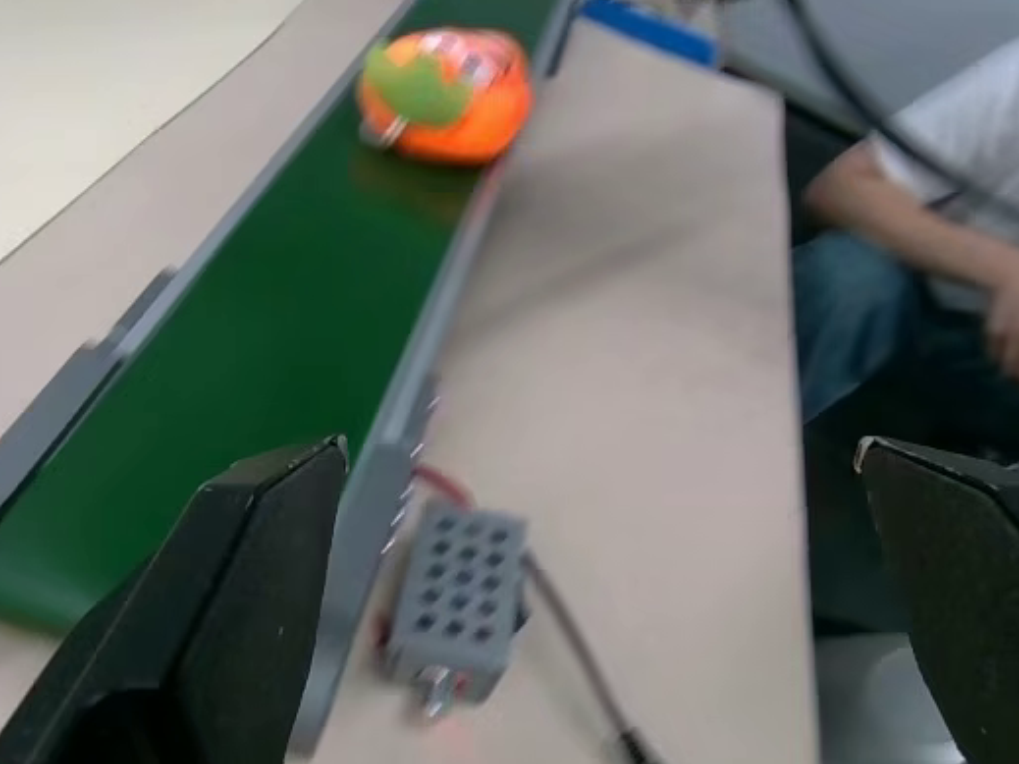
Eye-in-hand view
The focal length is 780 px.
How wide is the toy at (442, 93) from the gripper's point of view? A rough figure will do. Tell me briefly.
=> Around 0.08 m, I'd say.
